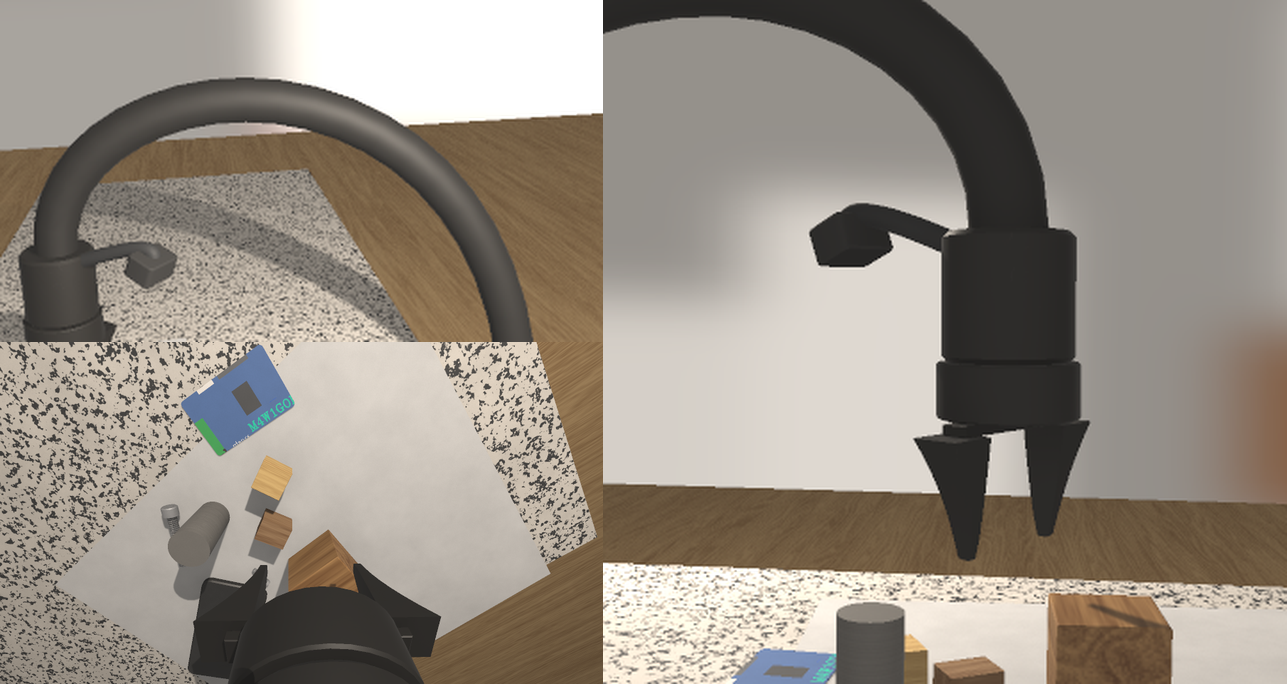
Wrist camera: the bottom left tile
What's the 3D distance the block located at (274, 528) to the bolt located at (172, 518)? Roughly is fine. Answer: 10 centimeters.
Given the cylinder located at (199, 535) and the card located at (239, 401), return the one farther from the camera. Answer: The card.
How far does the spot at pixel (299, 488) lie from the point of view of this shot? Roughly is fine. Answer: 25 centimeters.
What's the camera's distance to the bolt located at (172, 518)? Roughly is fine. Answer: 24 centimeters.
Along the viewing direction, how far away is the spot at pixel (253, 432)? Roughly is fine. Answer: 22 centimeters.
